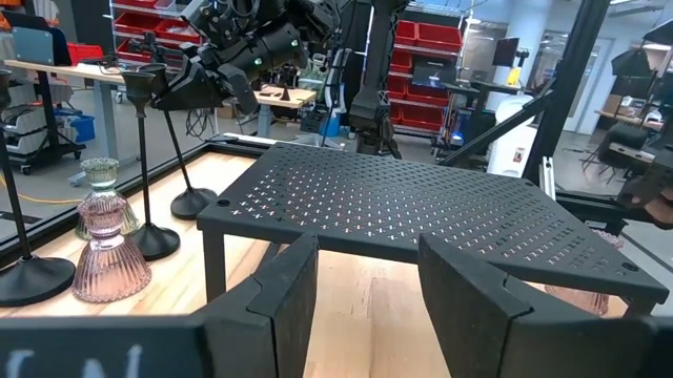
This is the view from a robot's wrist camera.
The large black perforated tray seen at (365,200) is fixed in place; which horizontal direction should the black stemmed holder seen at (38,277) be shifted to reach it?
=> right
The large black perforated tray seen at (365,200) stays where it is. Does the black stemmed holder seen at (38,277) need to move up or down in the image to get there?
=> up
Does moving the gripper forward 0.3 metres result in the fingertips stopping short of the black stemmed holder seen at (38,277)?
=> No.
